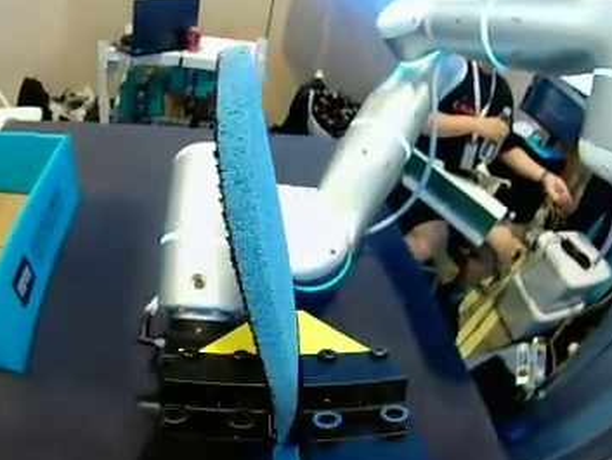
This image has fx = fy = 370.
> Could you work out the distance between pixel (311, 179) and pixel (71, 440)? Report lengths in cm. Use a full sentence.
The distance from pixel (311, 179) to pixel (71, 440) is 68.9 cm.
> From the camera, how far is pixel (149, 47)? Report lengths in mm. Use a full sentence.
From where the picture was taken, pixel (149, 47) is about 1345 mm away.
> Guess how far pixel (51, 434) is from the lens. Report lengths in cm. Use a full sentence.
The camera is separated from pixel (51, 434) by 31.2 cm.
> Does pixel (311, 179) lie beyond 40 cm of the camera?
yes
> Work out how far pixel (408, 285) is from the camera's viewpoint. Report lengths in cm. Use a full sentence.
The z-distance from the camera to pixel (408, 285) is 63.9 cm.
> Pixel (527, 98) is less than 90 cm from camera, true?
no
